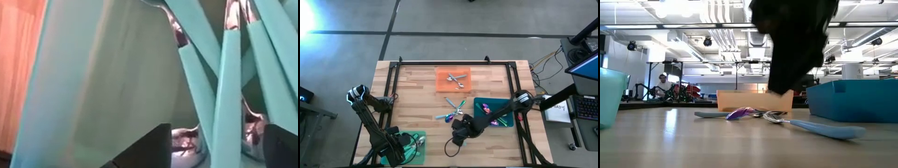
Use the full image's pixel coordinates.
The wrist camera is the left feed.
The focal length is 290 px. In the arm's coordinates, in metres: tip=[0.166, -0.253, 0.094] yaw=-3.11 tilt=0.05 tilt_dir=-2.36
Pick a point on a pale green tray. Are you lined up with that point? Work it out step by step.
Pale green tray: at (73, 64)
Going straight down, the gripper lands at: (202, 74)
Gap right in the picture ≈ -0.091 m
Gap up in the picture ≈ 0.003 m
Picture right, in the arm's axes = (cos(yaw), sin(yaw)) = (cos(-3.11), sin(-3.11)) = (-1.000, -0.032)
Picture up, in the arm's axes = (-sin(yaw), cos(yaw)) = (0.032, -1.000)
Move = gap right · picture right + gap up · picture up = -0.091 · (-1.000, -0.032) + 0.003 · (0.032, -1.000) = (0.091, 0.000) m
Goal = tip + move = (0.166, -0.253) + (0.091, 0.000) = (0.257, -0.253) m
Distance to move = √(0.091² + 0.000²) = 0.091 m
Lined up (within 0.02 m)? 0.091 ≥ 0.02, so no
